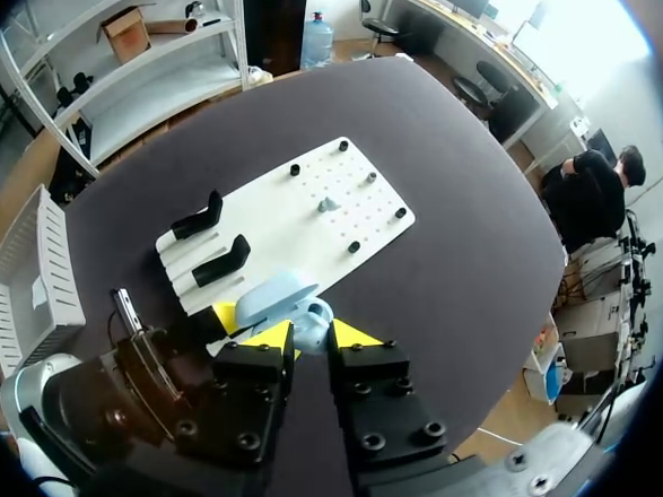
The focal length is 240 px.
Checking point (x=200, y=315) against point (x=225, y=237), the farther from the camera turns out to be point (x=225, y=237).
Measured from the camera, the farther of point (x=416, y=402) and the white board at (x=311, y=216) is the white board at (x=311, y=216).
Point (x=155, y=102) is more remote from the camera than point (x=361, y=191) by 26 inches.
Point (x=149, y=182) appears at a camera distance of 10 inches.
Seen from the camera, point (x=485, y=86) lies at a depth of 56 inches.
